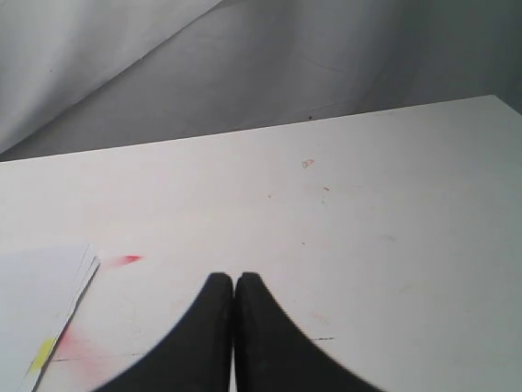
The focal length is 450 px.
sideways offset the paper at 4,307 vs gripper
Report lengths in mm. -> 203 mm left
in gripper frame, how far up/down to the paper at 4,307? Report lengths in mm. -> 163 mm down
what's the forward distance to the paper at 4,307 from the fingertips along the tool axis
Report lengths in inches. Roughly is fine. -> 10 in
